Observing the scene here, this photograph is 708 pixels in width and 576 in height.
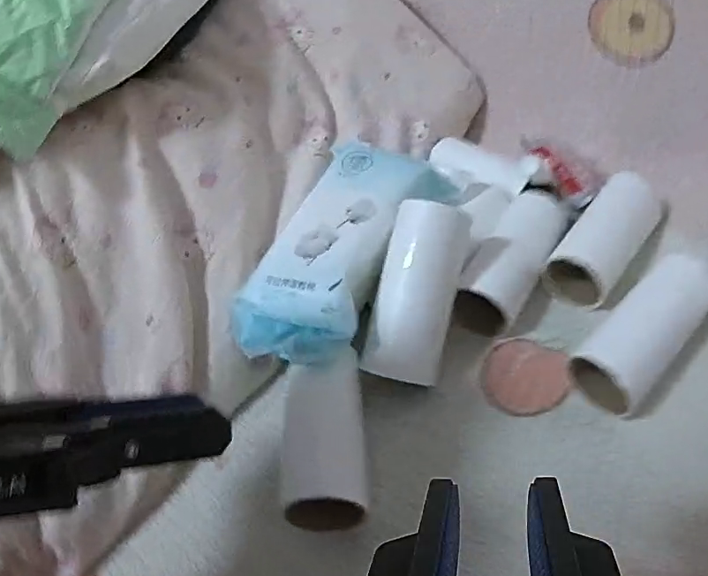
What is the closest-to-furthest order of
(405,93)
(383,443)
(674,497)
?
(674,497), (383,443), (405,93)

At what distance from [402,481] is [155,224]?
0.211 metres

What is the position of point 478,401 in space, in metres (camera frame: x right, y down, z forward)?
(0.067, 0.061, 0.284)

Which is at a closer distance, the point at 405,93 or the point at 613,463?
the point at 613,463

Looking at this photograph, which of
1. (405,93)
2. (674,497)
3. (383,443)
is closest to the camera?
(674,497)

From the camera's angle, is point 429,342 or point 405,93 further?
point 405,93

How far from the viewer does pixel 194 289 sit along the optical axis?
316 mm

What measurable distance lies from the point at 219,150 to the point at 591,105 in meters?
0.276

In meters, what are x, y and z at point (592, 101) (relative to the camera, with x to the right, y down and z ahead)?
(0.176, -0.150, 0.374)

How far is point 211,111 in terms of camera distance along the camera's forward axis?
36.6 centimetres

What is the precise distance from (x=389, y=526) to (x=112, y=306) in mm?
203

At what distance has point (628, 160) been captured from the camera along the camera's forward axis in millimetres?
372

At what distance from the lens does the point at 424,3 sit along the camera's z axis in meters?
0.418

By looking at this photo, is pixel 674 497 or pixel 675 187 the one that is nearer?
pixel 674 497

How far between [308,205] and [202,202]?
2.93 inches

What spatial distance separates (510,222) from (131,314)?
0.768 feet

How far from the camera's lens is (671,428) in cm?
23.1

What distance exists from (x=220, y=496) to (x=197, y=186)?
18.9 cm

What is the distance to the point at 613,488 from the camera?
0.221 m

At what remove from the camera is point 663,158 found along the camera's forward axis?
358 mm

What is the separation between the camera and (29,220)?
30.6cm

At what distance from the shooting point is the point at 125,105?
1.157ft

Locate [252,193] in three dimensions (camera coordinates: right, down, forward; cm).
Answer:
(-6.8, -6.1, 35.0)
